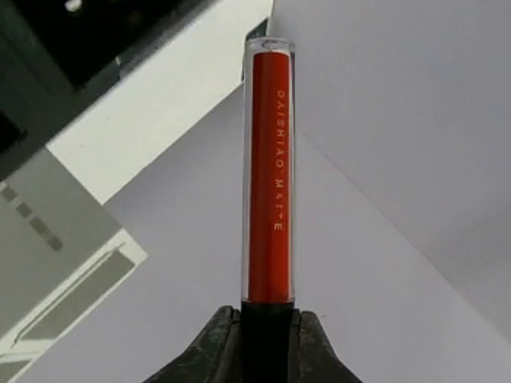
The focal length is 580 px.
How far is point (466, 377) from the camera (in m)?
0.757
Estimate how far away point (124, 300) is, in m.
0.710
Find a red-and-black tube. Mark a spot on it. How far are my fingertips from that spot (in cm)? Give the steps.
Where the fingertips would meet: at (269, 321), depth ≈ 14.9 cm
Red-and-black tube: at (266, 208), depth ≈ 14.0 cm
Forward = object depth - fingertip depth = 14.0 - 14.9 = -0.9 cm
Right of the fingertips ≈ 0.0 cm
Down from the fingertips ≈ -2.9 cm
Distance = √(forward² + right² + down²) = √((-0.9)² + 0.0² + (-2.9)²) = 3.0 cm
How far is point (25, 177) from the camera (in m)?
0.313
